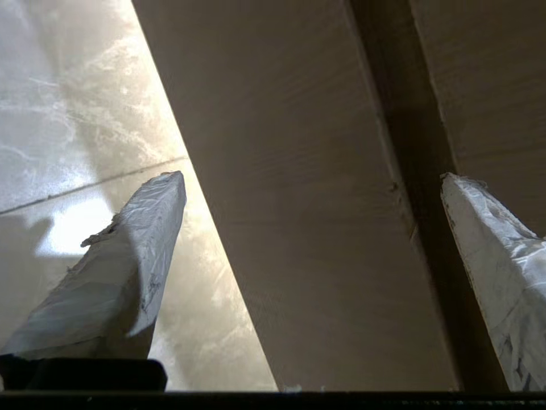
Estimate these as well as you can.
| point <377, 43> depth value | 16.3 cm |
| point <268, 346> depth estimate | 36.3 cm |
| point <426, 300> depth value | 18.9 cm |
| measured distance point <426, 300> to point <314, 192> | 8.7 cm |
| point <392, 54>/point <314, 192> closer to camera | point <392, 54> |
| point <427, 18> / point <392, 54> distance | 2.1 cm |
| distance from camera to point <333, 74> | 18.5 cm |
